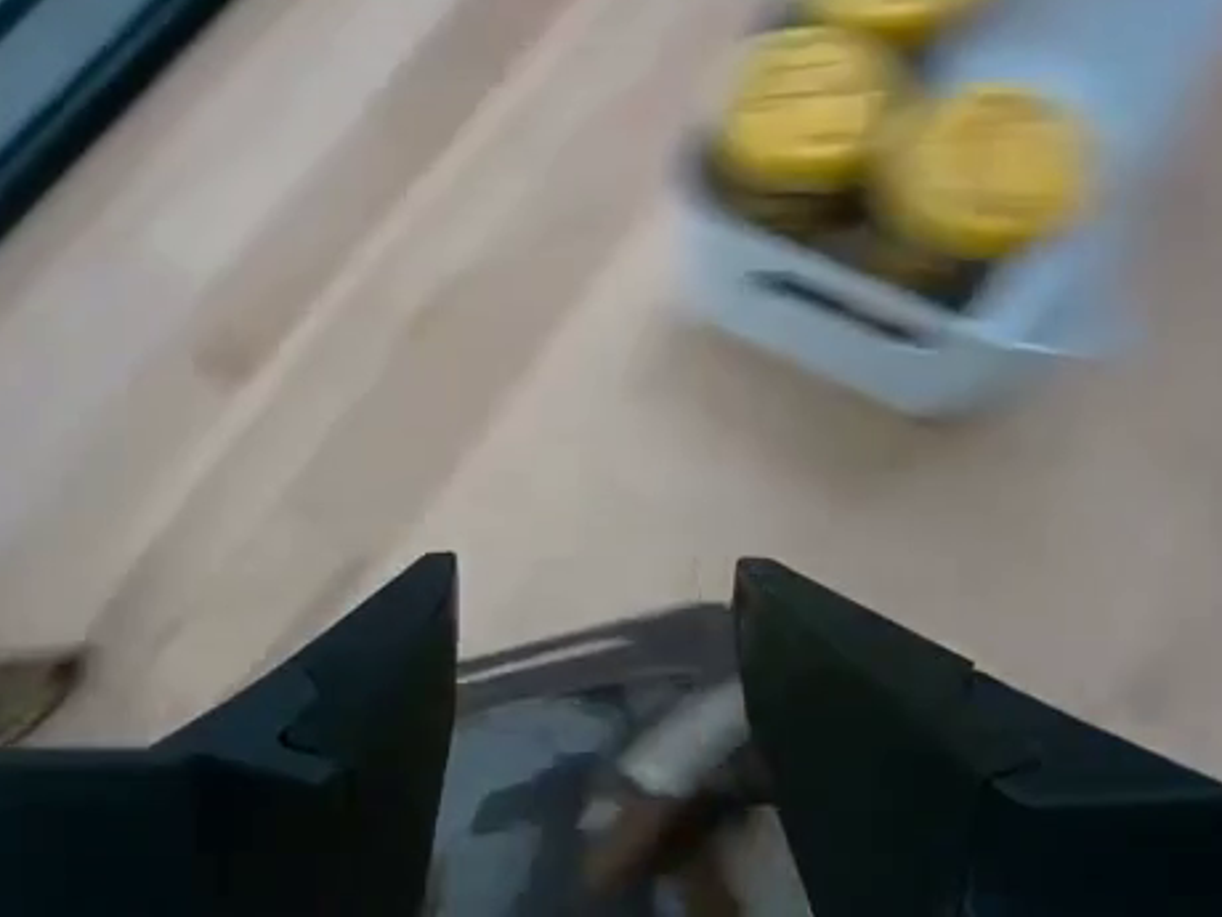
### If the photo were rotated 360 degrees, which side would the yellow lid at (816, 81) end up on, left or right?
Right.

### If the centre marker had to be moved to sit on the yellow lid at (816, 81), should the marker go left or right?
Right.

